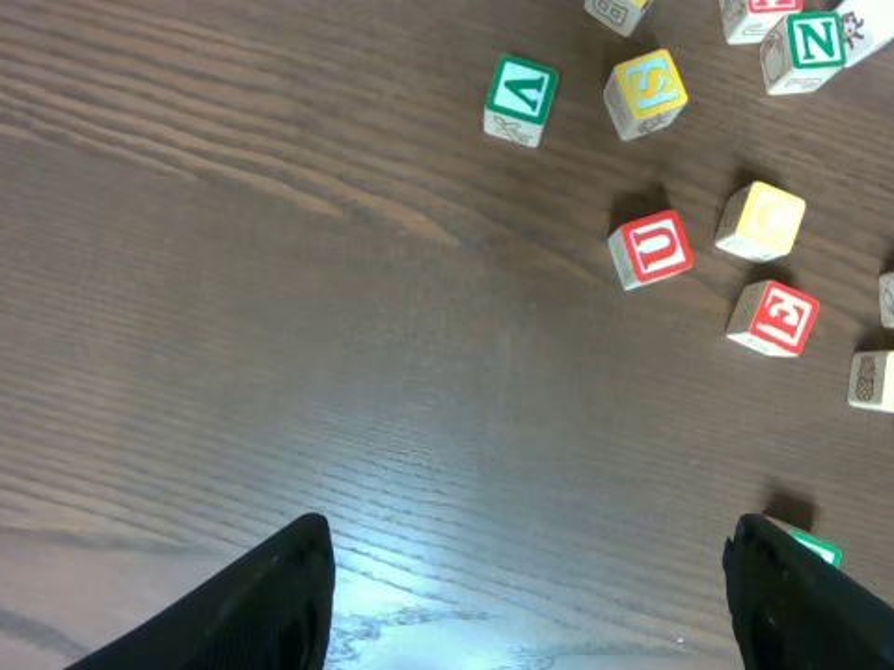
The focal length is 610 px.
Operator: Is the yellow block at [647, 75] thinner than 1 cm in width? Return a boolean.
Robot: False
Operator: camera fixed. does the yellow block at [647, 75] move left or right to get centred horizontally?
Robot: left
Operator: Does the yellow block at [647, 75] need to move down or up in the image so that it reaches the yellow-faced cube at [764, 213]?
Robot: down
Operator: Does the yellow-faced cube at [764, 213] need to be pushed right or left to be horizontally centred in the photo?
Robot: left
